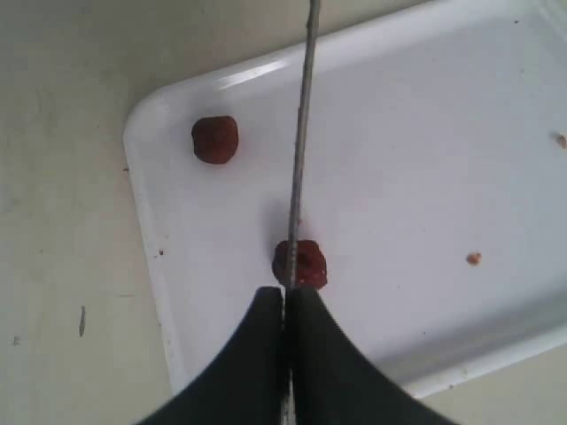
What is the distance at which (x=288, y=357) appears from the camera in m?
0.11

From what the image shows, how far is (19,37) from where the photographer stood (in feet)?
0.96

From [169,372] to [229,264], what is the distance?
0.06 meters

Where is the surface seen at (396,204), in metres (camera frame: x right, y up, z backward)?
(0.057, -0.005, -0.219)

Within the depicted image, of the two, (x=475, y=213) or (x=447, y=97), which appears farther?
(x=447, y=97)

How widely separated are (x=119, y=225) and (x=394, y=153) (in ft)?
0.49

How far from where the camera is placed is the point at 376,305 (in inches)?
7.92

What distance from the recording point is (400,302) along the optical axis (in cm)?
20.1

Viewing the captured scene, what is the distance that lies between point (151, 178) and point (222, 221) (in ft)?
0.16

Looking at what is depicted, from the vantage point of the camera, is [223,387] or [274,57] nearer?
[223,387]

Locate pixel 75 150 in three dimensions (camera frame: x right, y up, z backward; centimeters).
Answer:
(-11.8, 2.5, -25.2)

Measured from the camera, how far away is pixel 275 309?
3.92 inches

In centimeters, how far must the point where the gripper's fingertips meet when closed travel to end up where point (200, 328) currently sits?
9.8

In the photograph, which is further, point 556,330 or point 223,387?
point 556,330

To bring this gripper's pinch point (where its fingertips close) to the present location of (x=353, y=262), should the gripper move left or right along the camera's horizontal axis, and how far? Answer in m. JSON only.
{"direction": "right", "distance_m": 0.033}

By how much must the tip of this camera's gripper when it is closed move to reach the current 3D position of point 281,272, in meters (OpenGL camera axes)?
(-0.002, -0.002, -0.080)

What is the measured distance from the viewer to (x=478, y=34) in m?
0.26

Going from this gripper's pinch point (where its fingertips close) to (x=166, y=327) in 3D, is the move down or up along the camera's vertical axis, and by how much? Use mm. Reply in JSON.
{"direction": "down", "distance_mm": 28}

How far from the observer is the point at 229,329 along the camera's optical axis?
203 millimetres

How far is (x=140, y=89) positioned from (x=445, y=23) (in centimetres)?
18.6

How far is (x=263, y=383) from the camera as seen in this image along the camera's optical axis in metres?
0.07

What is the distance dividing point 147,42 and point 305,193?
147 mm

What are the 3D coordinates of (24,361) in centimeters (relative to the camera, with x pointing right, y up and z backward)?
(-12.1, -7.9, -20.7)

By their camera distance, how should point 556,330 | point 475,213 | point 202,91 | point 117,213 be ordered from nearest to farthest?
1. point 556,330
2. point 475,213
3. point 117,213
4. point 202,91

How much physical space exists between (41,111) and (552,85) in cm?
29.2

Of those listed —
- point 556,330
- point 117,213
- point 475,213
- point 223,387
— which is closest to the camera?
point 223,387

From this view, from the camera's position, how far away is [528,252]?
0.667ft
